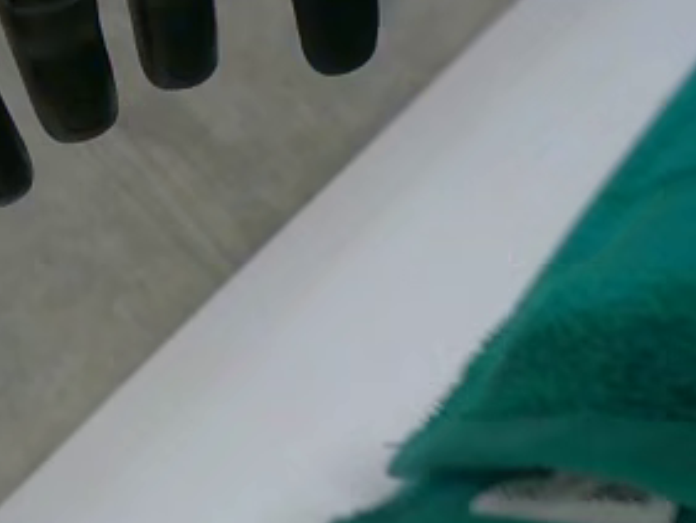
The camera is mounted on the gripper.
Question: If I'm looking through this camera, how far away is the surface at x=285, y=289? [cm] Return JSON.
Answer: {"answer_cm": 53.8}

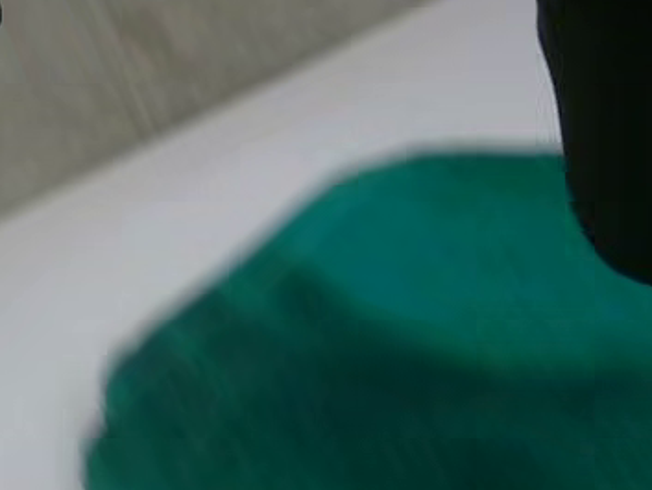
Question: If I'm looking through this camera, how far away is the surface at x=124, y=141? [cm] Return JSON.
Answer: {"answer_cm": 66.0}

